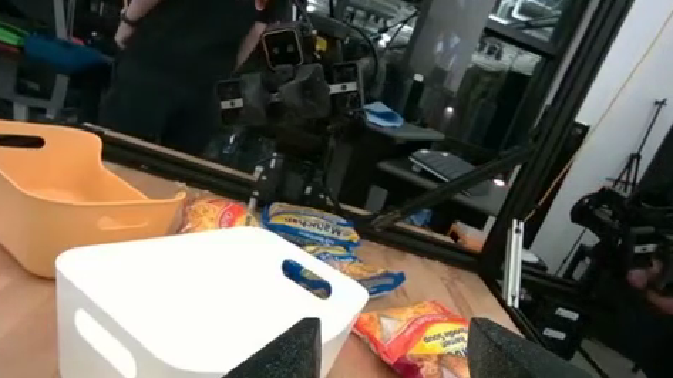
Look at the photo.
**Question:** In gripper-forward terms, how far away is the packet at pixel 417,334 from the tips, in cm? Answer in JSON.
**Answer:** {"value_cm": 27.7}

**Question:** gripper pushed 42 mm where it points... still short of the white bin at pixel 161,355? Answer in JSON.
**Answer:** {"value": true}

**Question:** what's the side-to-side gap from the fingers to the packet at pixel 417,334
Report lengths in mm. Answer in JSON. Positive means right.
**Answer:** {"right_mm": 51}

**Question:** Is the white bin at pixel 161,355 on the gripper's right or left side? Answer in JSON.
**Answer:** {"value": "left"}

